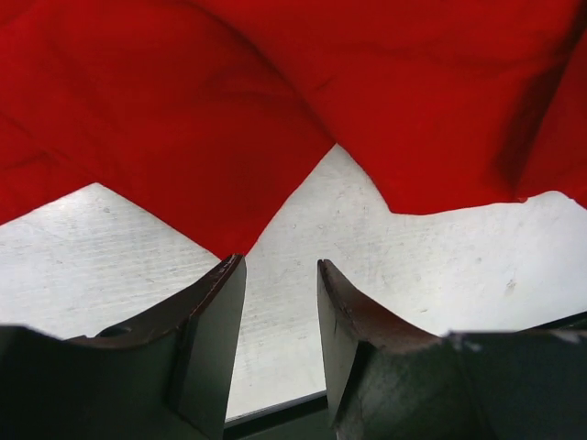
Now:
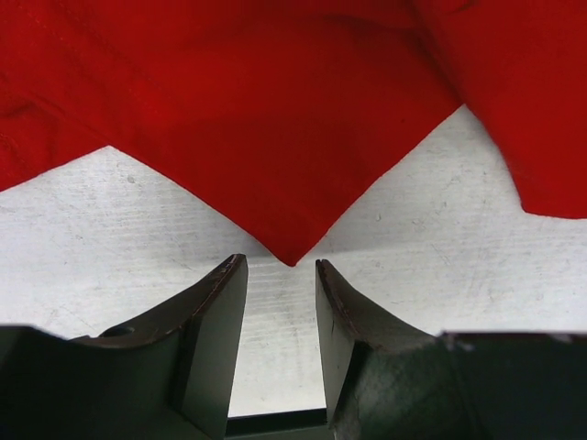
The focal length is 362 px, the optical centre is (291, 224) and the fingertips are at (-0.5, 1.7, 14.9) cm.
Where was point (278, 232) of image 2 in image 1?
[222, 243]
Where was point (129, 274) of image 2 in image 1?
[101, 292]
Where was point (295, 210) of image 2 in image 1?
[234, 224]
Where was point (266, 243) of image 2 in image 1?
[215, 252]
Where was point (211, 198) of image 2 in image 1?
[171, 219]
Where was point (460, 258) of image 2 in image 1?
[357, 253]
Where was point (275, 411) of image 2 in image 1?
[242, 413]
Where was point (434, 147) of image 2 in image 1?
[324, 172]
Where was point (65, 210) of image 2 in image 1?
[49, 239]
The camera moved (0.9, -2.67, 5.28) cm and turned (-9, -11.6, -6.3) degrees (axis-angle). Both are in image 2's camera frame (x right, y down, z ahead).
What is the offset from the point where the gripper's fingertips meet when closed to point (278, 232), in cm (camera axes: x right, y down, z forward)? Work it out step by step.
In image 1: (222, 243)
Lens distortion: small
With the camera's turn undone = (222, 243) rotated by (9, 11.6, 6.3) degrees = (297, 182)
Parallax in y = 182 - 232 = -50 px
Pixels from centre = 182 - 224 = -42 px
Depth = (focal length × move down - pixels from centre × move ahead) / parallax = (362 × (-2.67) - (-42) × 5.28) / (-50) = (-966.54 - (-221.76)) / (-50) = -744.78 / (-50) = 14.9 cm
Right of the camera = (x - centre x) × depth / focal length = (278 - 291) × 14.9 / 362 = -0.5 cm
Down from the camera = (y - centre y) × depth / focal length = (232 - 224) × 14.9 / 362 = 0.3 cm
Offset = (right, down, depth) - fingertips = (-0.5, 0.3, 14.9) - (-0.5, 1.7, 14.9) = (0.0, -1.4, 0.0) cm
If I closed now, would that point be between the fingertips? maybe
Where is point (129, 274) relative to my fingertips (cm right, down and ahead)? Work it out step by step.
In image 1: (101, 292)
Lens distortion: small
With the camera's turn undone = (101, 292) rotated by (9, 11.6, 6.3) degrees = (186, 216)
Parallax in y = 216 - 274 = -58 px
Pixels from centre = 216 - 224 = -8 px
Depth = (focal length × move down - pixels from centre × move ahead) / parallax = (362 × (-2.67) - (-8) × 5.28) / (-58) = (-966.54 - (-42.24)) / (-58) = -924.3 / (-58) = 15.9 cm
Right of the camera = (x - centre x) × depth / focal length = (129 - 291) × 15.9 / 362 = -7.1 cm
Down from the camera = (y - centre y) × depth / focal length = (274 - 224) × 15.9 / 362 = 2.2 cm
Offset = (right, down, depth) - fingertips = (-7.1, 2.2, 15.9) - (-0.5, 1.7, 14.9) = (-6.6, 0.5, 1.0) cm
If I closed now, would that point be between the fingertips? no
